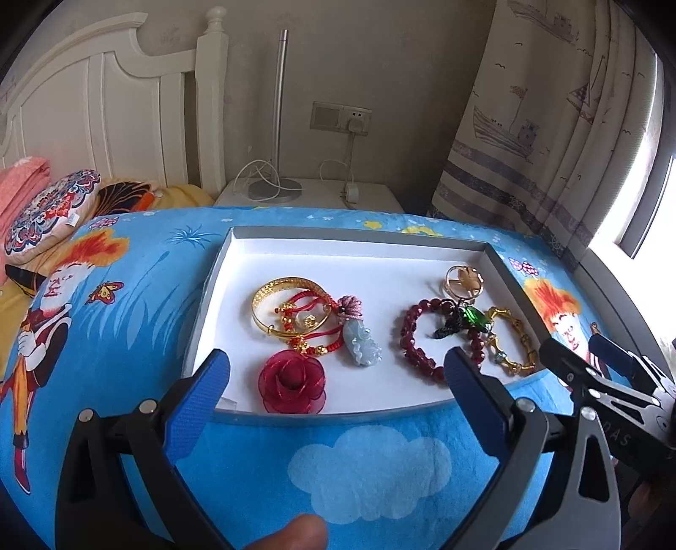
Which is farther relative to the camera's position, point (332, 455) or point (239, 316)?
point (239, 316)

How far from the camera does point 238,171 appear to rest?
743 mm

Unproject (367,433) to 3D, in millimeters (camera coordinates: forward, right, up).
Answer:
(143, 19, -98)

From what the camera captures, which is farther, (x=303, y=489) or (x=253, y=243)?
(x=253, y=243)

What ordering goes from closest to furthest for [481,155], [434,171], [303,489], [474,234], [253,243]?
1. [303,489]
2. [253,243]
3. [474,234]
4. [481,155]
5. [434,171]

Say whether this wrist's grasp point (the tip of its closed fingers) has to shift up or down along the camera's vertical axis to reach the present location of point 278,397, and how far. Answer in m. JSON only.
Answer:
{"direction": "down", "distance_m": 0.034}

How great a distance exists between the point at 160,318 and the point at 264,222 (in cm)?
16.2

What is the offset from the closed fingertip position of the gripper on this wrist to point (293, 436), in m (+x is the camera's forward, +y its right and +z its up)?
(0.005, -0.026, -0.061)

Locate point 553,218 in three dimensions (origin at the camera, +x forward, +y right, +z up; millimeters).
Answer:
(378, 434, 121)

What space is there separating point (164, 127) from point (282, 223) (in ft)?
2.145

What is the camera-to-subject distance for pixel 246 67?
0.523 metres

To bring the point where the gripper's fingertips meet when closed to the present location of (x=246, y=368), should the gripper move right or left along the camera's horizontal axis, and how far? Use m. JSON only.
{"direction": "left", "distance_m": 0.062}

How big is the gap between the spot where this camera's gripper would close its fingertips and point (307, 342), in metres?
0.056

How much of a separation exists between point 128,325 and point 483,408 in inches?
9.59

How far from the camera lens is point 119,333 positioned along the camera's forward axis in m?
0.158

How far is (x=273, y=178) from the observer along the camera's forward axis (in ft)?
2.276

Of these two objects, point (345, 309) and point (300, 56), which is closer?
point (345, 309)

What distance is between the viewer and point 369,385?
0.548ft

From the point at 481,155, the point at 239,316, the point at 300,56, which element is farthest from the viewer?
the point at 300,56

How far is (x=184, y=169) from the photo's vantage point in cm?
67.0

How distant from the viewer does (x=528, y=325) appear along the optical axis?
0.209 metres

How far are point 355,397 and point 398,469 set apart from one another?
57 mm

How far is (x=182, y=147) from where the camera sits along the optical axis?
0.618 m

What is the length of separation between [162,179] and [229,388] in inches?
31.94

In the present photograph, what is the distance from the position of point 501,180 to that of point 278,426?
0.624m

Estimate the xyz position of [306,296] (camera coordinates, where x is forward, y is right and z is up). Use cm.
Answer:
(21.7, -2.6, -1.5)

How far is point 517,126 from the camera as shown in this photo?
402 millimetres
